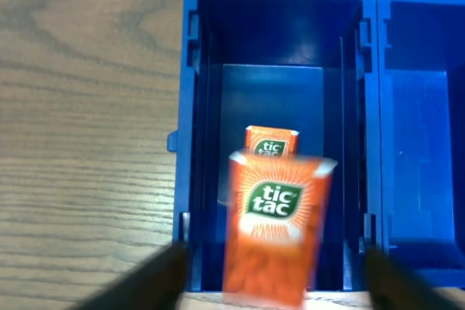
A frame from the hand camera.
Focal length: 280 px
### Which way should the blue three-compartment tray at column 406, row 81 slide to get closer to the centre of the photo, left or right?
left

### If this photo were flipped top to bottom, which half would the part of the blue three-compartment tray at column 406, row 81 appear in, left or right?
right

